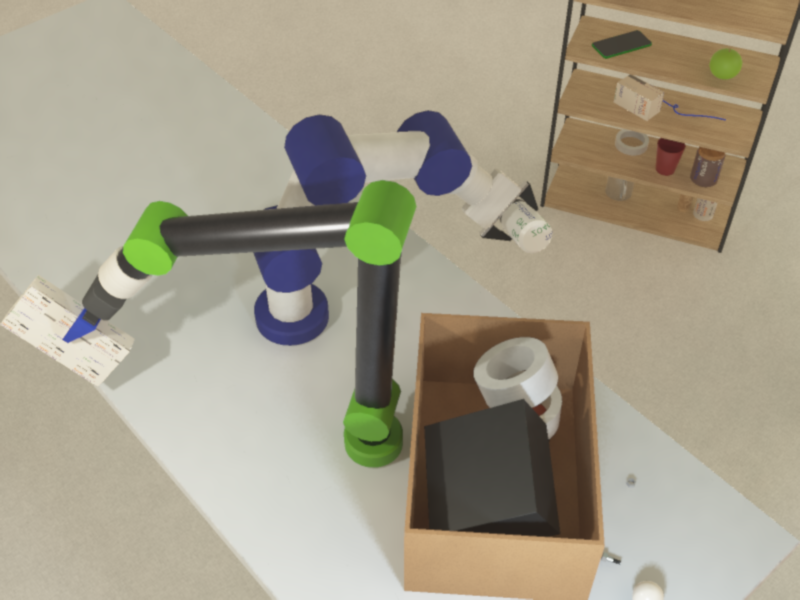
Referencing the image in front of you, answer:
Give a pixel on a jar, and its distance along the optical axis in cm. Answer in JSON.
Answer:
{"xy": [526, 227], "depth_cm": 179.0}

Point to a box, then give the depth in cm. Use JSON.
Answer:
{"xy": [491, 473], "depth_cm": 140.4}

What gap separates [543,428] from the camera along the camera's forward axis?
1.484 meters

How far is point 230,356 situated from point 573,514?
629mm

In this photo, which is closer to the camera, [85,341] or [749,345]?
[85,341]

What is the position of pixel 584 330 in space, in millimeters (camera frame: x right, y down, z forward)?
(285, 47, 1588)

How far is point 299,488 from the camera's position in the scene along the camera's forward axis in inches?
62.27

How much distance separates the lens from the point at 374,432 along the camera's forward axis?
153.9 cm

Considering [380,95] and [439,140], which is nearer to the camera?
[439,140]

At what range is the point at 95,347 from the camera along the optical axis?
1.600 metres

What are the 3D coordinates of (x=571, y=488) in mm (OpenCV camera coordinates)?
(263, 289, 1577)

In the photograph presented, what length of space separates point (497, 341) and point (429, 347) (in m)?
0.110

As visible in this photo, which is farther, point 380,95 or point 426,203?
point 380,95

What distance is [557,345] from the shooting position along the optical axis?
1619mm

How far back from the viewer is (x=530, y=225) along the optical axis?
178.9 centimetres

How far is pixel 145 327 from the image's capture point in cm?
179.6

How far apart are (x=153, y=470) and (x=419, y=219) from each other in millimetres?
1145

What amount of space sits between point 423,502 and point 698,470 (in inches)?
17.06

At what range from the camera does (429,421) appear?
1.660 m
